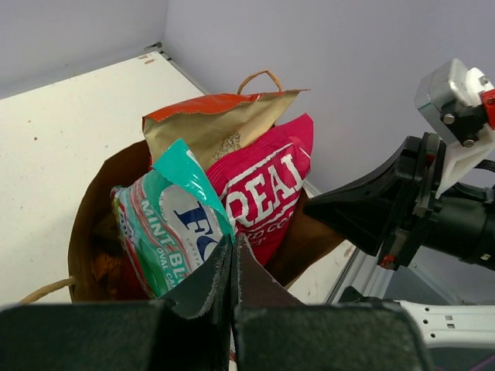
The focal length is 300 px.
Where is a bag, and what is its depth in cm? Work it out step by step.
Pixel: (217, 124)
Edges: (214, 94), (235, 150)
Size in the image = sqrt((235 - 214)^2 + (150 - 94)^2) = 60 px
Actual size: about 5.0 cm
Depth = focal length * actual size / size in the image = 300 * 5.0 / 60 = 25.0 cm
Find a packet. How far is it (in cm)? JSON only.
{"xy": [172, 220], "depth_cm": 18.0}
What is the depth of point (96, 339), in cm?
3.1
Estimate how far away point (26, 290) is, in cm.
42.1
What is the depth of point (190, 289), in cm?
8.1
